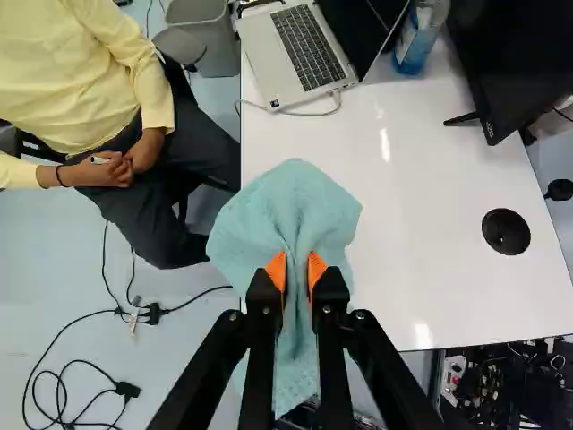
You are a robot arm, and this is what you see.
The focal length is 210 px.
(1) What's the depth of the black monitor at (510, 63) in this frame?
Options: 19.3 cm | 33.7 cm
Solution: 33.7 cm
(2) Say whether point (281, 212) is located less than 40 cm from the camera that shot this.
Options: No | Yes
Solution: Yes
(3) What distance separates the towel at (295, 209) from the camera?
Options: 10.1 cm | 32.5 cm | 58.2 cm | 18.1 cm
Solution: 18.1 cm
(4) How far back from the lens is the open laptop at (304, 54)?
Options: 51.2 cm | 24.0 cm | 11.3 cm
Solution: 51.2 cm
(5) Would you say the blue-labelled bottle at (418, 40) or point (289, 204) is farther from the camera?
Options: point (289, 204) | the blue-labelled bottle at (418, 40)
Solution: the blue-labelled bottle at (418, 40)
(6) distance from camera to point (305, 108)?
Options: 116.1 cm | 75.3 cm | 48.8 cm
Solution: 48.8 cm
